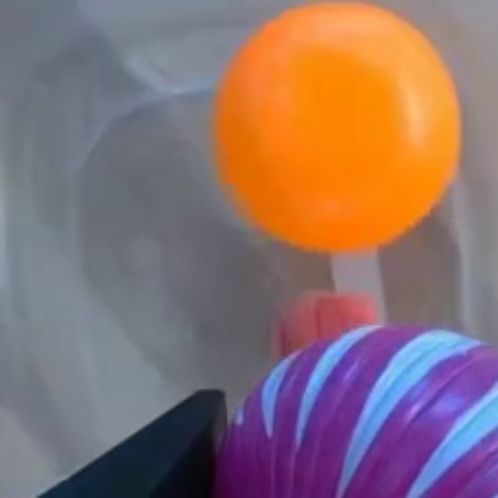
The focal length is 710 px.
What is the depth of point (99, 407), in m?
0.198
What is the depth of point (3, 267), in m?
0.194
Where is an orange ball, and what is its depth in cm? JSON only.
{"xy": [339, 123], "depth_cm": 13.7}
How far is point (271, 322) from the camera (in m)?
0.192
